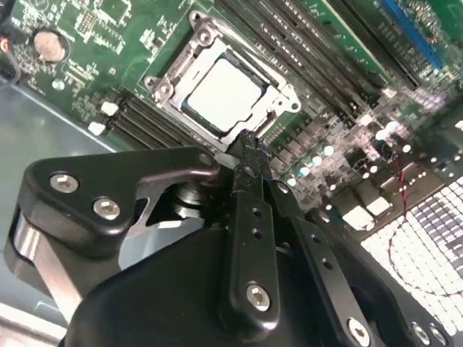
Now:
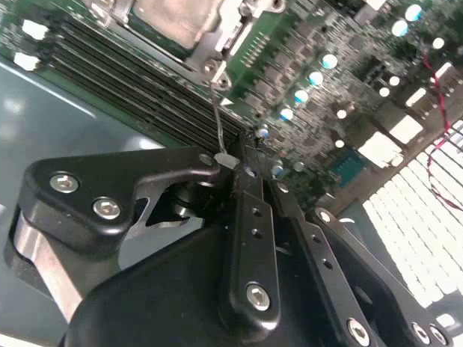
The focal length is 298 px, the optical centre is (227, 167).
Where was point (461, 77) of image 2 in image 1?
[420, 172]
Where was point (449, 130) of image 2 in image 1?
[407, 212]
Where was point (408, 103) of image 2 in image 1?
[382, 185]
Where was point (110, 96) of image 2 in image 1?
hidden
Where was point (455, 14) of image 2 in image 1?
[420, 128]
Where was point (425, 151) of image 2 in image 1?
[390, 223]
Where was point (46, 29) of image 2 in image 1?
[117, 108]
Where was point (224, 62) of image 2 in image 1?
hidden
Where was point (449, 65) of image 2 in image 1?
[413, 163]
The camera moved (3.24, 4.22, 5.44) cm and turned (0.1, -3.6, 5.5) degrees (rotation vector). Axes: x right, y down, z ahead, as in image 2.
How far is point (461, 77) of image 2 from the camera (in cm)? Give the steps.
Match in image 1: (420, 172)
Lens distortion: small
With the camera's turn undone = (420, 172) rotated by (-0.1, 3.6, -5.5) degrees = (447, 152)
Disparity in y = 152 - 77 = 75 px
Pixels from centre = 152 - 167 = -15 px
Depth = (focal length * move down - pixels from centre * move ahead) / disparity = (298 * 4.22 - (-15) * 5.44) / 75 = (1257.56 - (-81.6)) / 75 = 1339.16 / 75 = 17.9 cm
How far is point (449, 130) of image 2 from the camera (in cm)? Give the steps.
Match in image 1: (407, 212)
Lens distortion: small
With the camera's turn undone = (407, 212) rotated by (-0.1, 3.6, -5.5) degrees = (437, 195)
Disparity in y = 195 - 130 = 65 px
Pixels from centre = 195 - 167 = 28 px
Depth = (focal length * move down - pixels from centre * move ahead) / disparity = (298 * 4.22 - 28 * 5.44) / 65 = (1257.56 - 152.32) / 65 = 1105.24 / 65 = 17.0 cm
